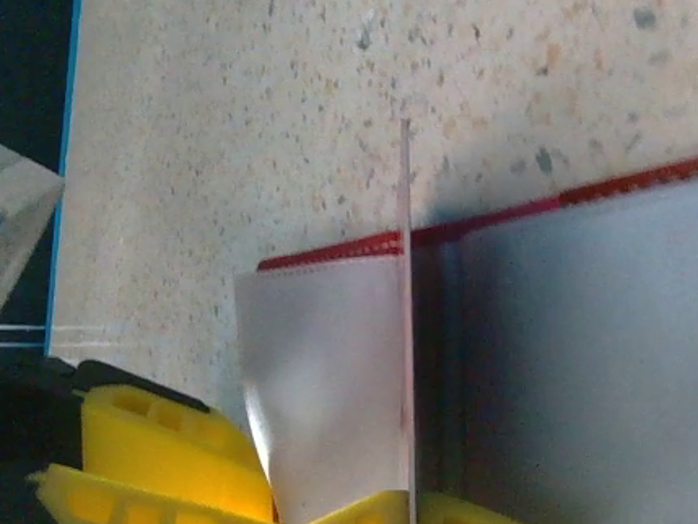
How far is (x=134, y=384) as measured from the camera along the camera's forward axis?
0.189 metres

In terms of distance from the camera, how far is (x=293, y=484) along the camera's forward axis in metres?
0.153

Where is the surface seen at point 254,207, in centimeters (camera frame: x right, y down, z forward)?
(-3.0, -1.8, 21.3)

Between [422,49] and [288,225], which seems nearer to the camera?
[422,49]

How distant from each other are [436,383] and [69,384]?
0.105 metres

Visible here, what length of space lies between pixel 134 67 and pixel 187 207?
14.0cm

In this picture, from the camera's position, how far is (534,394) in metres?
0.104

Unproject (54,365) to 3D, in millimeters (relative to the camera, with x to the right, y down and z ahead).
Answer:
(-80, 28, 180)

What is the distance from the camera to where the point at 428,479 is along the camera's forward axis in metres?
0.124

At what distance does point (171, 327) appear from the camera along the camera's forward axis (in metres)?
0.280

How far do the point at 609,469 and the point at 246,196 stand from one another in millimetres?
157

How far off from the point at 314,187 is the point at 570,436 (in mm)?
104

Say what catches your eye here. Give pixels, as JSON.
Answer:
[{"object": "thin flat card", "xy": [407, 282]}]

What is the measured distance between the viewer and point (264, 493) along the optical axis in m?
0.180

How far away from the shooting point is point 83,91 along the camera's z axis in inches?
20.12

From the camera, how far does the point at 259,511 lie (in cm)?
18.1

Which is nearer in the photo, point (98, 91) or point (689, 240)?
point (689, 240)

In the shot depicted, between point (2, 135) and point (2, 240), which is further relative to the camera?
point (2, 135)
